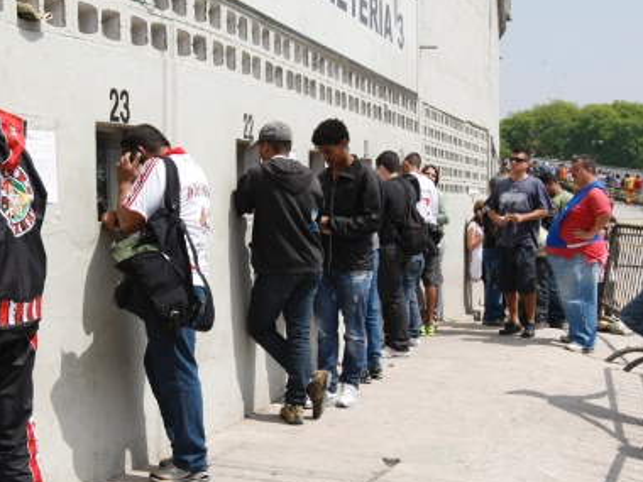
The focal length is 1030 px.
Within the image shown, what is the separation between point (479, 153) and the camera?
1779 centimetres

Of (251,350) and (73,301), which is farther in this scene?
(251,350)

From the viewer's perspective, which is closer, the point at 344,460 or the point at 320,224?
the point at 344,460

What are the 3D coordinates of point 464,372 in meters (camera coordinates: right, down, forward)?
(1.15, 1.07, 8.44)

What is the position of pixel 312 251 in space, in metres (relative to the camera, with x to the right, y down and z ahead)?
(-0.06, 0.06, 6.15)

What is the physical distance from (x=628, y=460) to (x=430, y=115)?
7.45 meters

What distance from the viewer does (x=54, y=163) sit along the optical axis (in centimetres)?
440

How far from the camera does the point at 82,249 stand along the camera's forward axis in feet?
15.4

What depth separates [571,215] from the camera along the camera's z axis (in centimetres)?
919

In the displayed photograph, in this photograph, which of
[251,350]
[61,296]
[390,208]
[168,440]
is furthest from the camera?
[390,208]

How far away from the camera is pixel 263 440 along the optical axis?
232 inches

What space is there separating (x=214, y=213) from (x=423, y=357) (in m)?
3.71

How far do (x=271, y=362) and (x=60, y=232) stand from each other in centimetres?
271

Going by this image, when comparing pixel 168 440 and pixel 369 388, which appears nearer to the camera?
pixel 168 440

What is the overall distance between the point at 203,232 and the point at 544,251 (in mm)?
6480

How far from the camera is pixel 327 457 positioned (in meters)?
5.56

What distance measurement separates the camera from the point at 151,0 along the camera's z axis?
207 inches

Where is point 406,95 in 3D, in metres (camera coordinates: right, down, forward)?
(0.94, -1.61, 11.53)

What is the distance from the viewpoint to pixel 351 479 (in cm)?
517

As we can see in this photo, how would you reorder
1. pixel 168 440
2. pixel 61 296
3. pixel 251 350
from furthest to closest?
pixel 251 350, pixel 168 440, pixel 61 296

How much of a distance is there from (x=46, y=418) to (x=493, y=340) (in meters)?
6.62

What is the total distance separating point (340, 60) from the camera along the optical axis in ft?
28.1

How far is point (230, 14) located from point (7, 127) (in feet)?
9.25
